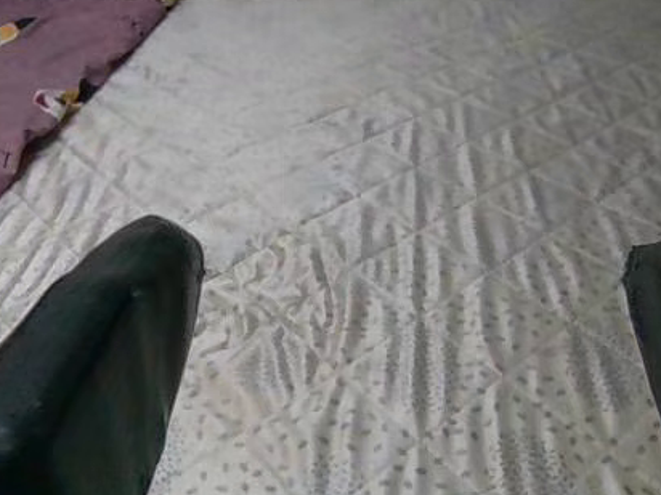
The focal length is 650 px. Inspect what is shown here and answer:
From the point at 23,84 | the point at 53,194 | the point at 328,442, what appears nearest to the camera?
the point at 328,442

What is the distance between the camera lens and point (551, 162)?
782 mm

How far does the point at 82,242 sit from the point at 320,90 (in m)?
0.418

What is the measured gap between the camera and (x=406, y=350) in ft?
1.865

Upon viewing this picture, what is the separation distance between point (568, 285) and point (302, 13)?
0.814m

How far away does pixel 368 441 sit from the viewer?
0.501 metres

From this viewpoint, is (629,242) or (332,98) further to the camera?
(332,98)

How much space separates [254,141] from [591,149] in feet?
1.409

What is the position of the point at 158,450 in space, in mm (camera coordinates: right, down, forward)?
(-22, 27, 88)

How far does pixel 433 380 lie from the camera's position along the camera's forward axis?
0.540m

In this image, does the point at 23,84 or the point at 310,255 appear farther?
the point at 23,84

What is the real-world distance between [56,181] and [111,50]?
0.349 meters

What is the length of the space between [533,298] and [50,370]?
1.920 feet

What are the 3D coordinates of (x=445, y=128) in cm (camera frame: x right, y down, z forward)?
(15.1, -15.6, 85.8)

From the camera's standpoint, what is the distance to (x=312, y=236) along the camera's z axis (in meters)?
0.701

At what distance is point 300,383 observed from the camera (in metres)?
0.550

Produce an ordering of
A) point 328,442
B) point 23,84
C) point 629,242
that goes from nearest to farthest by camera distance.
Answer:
point 328,442 < point 629,242 < point 23,84

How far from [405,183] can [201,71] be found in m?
0.455

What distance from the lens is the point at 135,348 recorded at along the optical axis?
75 mm

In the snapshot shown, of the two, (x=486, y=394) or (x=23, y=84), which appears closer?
(x=486, y=394)

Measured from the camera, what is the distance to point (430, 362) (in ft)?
1.822

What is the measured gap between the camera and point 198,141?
34.44 inches

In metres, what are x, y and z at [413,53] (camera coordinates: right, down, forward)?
(0.134, -0.315, 1.053)
